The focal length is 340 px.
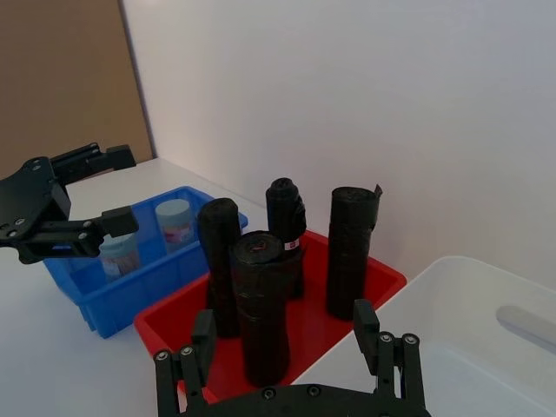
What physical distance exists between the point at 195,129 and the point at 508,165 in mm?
594

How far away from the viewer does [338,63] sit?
44.0 centimetres

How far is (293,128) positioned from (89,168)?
1.092 feet

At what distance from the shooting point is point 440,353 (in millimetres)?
364

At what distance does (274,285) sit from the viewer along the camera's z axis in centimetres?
27.3

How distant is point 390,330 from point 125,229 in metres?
0.237

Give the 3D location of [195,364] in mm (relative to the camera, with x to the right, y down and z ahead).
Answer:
(-32, 62, 135)

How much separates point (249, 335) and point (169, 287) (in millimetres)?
179

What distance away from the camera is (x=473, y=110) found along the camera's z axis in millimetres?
348

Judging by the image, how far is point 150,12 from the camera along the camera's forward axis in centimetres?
69.4

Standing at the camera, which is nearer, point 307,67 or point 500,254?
point 500,254

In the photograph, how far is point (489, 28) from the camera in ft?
1.026

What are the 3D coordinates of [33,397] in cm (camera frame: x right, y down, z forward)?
(-24.6, 19.1, 34.3)

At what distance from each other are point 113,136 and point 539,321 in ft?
2.860

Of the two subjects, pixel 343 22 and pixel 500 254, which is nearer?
pixel 500 254

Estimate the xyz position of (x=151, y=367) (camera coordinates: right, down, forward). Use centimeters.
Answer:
(-13.5, 17.2, 36.8)

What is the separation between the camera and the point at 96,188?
77.6 centimetres

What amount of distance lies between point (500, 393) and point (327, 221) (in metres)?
0.317

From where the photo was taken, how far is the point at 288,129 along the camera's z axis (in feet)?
1.800

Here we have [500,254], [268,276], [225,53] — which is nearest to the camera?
[268,276]

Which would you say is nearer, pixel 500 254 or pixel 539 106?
pixel 539 106

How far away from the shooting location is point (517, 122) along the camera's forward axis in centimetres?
32.5

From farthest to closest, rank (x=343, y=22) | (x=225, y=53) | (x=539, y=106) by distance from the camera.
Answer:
(x=225, y=53) → (x=343, y=22) → (x=539, y=106)
